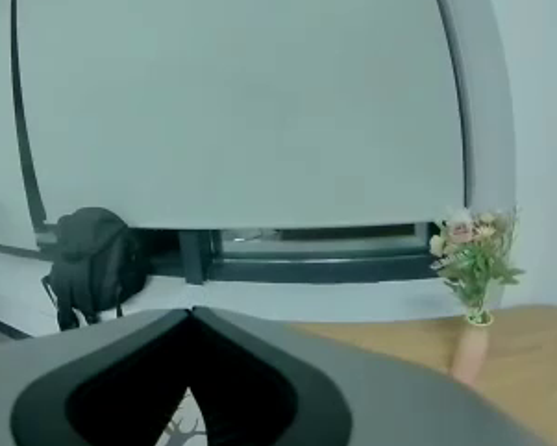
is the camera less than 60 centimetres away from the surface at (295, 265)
Nope.
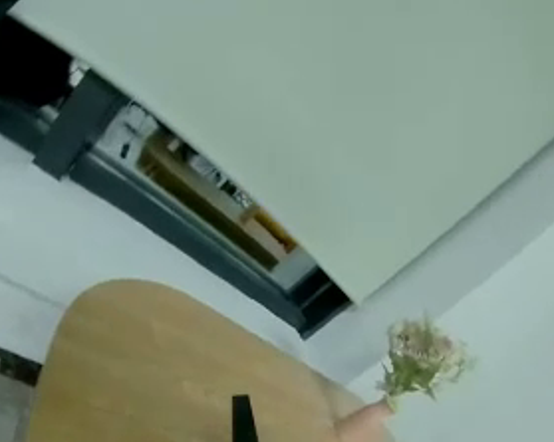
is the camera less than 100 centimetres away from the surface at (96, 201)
Yep.
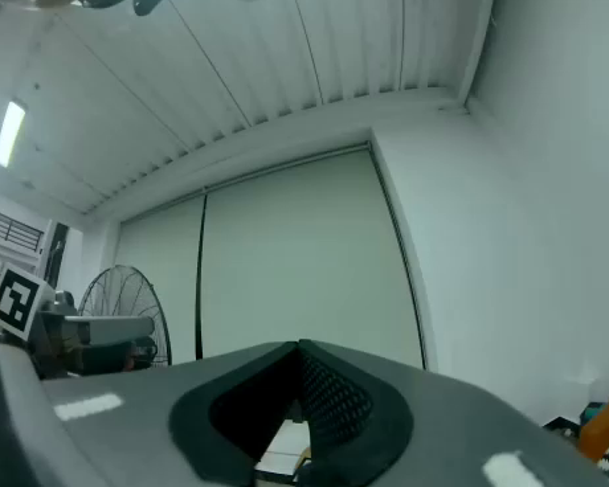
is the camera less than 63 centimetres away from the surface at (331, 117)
Nope.
